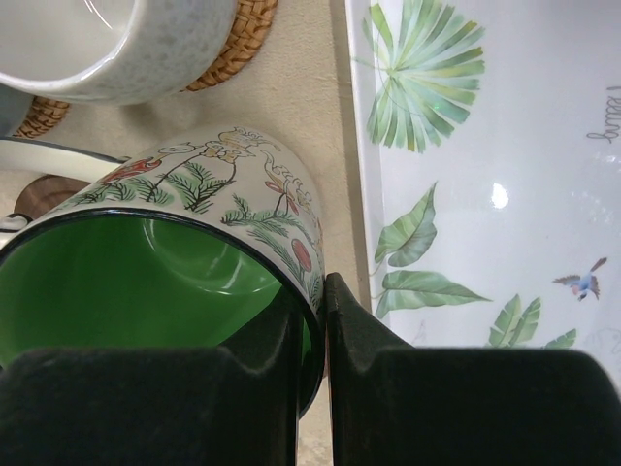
Q1. What's the depth to pixel (426, 76) (mm)?
A1. 186

Q2. Is the white mug at (117, 49) at a shallower depth than pixel (596, 163)?
A2. yes

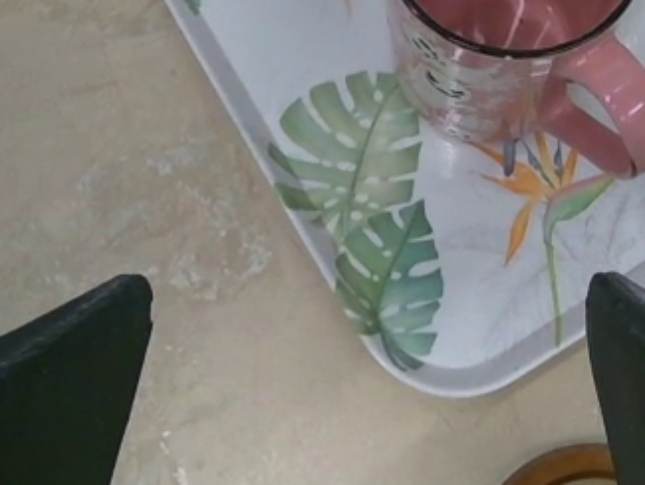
Q3. What's the depth to pixel (391, 414) (mm)?
A3. 341

Q4. Is pixel (18, 334) at a shallower depth than pixel (598, 60)?
A4. yes

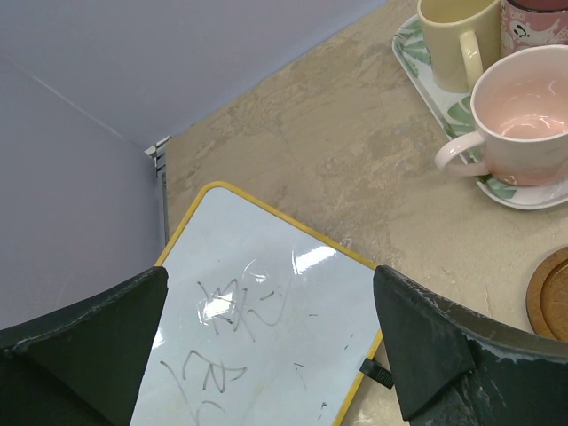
Q5. What's the depth to the yellow-framed whiteboard at (257, 311) (mm)?
A5. 309

Q6. Is pixel (280, 197) at a shallower depth than pixel (193, 120)?
A6. yes

